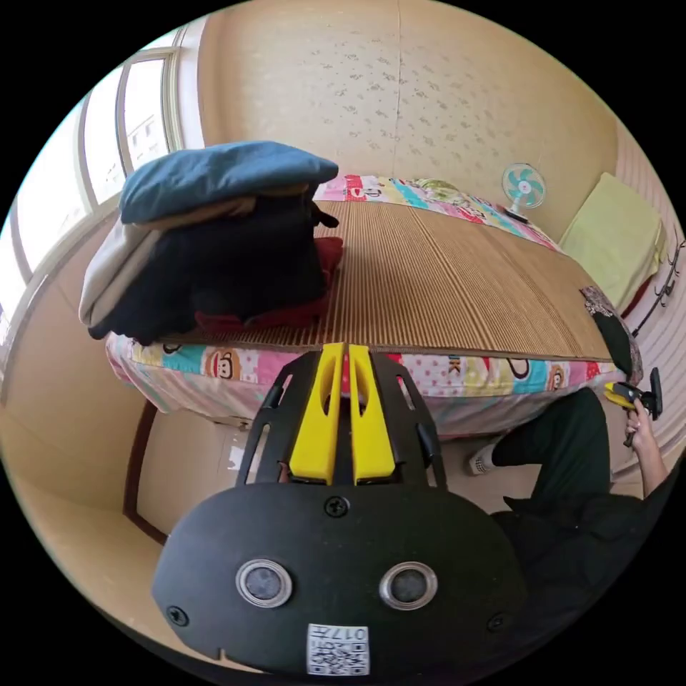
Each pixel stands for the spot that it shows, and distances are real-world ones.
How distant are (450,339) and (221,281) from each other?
386 millimetres

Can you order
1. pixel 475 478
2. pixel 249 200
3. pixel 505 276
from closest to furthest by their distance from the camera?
pixel 249 200 → pixel 505 276 → pixel 475 478

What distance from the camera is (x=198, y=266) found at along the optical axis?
0.718 ft

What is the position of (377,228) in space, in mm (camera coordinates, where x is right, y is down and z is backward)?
(109, -421, -621)

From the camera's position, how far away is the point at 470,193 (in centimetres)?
120.5

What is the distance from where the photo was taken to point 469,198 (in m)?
1.139

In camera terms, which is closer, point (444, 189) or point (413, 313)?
point (413, 313)

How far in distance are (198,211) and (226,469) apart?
3.409 feet

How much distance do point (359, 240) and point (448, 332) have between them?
0.398 m

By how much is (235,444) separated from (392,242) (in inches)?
43.04

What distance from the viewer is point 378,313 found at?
14.78 inches

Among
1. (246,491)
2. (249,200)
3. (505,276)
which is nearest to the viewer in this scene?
(246,491)

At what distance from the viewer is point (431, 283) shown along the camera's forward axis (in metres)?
0.439

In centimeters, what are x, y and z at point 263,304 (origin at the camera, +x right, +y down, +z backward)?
(-12.8, -6.9, -29.0)

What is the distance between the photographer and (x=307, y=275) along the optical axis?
28.6 centimetres

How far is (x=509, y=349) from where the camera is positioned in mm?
323

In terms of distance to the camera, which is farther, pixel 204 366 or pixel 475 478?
pixel 475 478

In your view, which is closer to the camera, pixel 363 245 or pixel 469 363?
pixel 469 363

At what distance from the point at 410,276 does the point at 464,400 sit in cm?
30.1

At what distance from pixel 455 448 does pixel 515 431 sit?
322mm

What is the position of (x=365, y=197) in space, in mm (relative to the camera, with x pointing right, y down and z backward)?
(98, -778, -857)

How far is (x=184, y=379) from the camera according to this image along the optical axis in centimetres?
33.9

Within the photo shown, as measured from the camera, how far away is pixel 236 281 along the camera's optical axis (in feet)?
0.825
